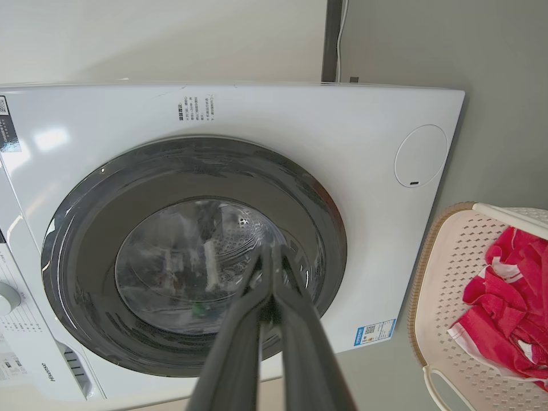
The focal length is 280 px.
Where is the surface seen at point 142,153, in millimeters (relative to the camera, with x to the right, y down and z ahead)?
(-180, -71, 384)

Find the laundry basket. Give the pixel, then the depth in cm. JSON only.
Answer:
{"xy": [452, 269], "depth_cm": 44.3}

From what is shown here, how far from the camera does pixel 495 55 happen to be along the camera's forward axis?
0.434 m

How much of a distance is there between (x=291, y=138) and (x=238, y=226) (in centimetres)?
18.3

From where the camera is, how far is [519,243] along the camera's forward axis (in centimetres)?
38.0

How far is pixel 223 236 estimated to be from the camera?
50.7 cm

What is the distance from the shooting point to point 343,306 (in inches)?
24.10

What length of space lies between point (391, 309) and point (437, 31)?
1.929ft

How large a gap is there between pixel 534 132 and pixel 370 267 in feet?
1.136

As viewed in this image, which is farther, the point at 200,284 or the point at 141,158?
the point at 200,284

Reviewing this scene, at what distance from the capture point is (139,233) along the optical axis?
1.487 feet

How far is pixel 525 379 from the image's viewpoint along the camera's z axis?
376 millimetres

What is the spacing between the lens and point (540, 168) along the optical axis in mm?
382

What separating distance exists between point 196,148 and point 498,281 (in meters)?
0.485

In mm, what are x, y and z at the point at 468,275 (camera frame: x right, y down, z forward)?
(321, 116, 451)

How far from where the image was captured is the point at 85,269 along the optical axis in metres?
0.419
